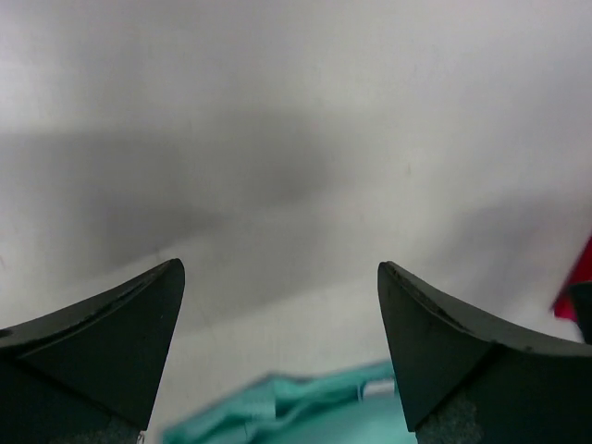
A string stretched from the spot at pixel (412, 298) to the spot at pixel (202, 70) would measure 11.9 cm.
Relative to the camera, the spot at pixel (95, 40) sits at a depth of 12.9 cm.
Along the optical axis, the spot at pixel (446, 137) is offset behind the spot at pixel (373, 110) by 3.0 cm.
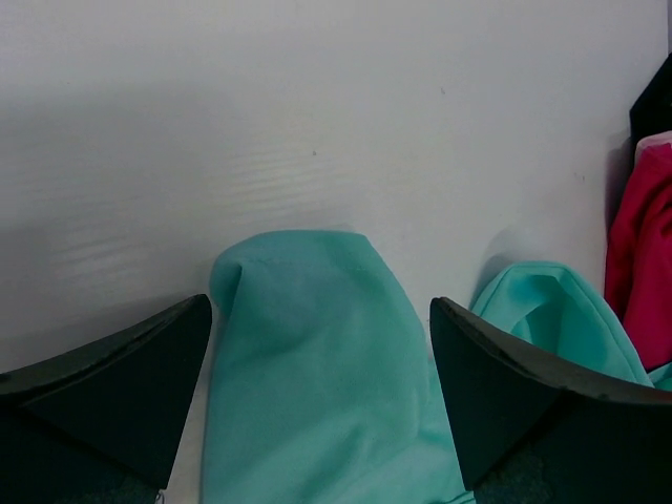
A string stretched from the spot at pixel (227, 291) to the spot at pixel (132, 215) would measure 4.2 cm.
Relative to the camera, the spot at pixel (32, 87) sits at a depth of 11.7 cm.
Along the optical axis, the spot at pixel (632, 197) is offset behind the spot at pixel (316, 214) by 18.3 cm.
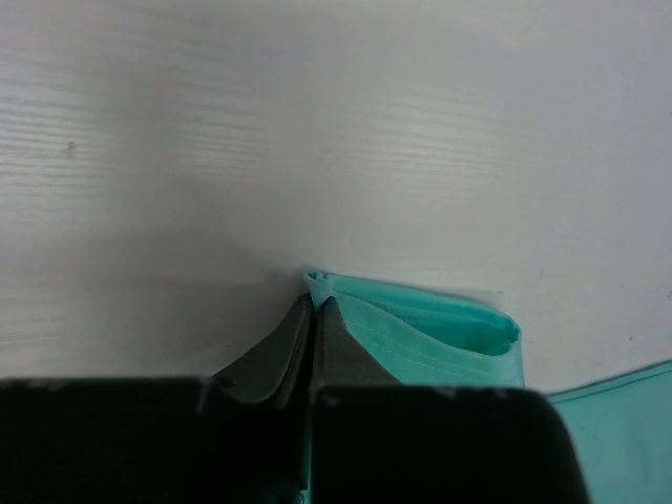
A string stretched from the spot at pixel (266, 273) to the spot at pixel (657, 119) would measure 20.4 cm.
Relative to the camera, the spot at pixel (405, 67) sits at a depth of 14.0 cm.
